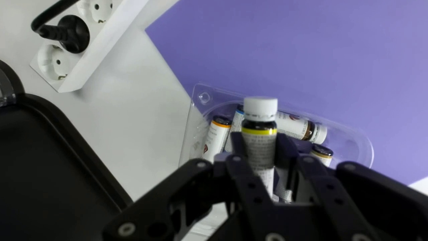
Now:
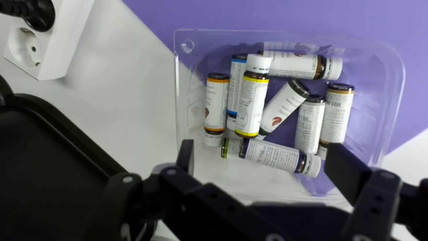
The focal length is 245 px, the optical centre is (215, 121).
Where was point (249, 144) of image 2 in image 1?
hidden
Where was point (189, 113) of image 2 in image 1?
[189, 144]
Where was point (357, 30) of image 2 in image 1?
[343, 107]
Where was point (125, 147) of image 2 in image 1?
[122, 161]
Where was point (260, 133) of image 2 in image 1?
hidden
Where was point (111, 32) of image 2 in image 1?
[133, 61]
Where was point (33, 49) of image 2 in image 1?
[58, 62]
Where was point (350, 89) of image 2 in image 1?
[329, 154]
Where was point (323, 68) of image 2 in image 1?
[311, 133]
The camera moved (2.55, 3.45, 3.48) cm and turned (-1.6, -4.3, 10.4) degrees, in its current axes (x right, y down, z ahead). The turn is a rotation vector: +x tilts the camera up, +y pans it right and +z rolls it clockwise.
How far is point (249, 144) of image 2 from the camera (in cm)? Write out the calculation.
Match in image 1: hidden, so can't triangulate
Depth ≈ 24.1 cm
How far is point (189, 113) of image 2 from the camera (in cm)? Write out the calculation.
Match in image 1: (189, 144)
Lens distortion: small
With the camera's turn undone = (189, 144) rotated by (1.6, 4.3, -10.4) degrees = (211, 140)
Parallax in y = 140 − 113 = 27 px
Pixels from centre = 140 − 121 = 19 px
Depth = (focal length × move down − pixels from centre × move ahead) / parallax = (245 × 3.45 − 19 × 3.48) / 27 = (845.25 − 66.12) / 27 = 779.13 / 27 = 28.9 cm
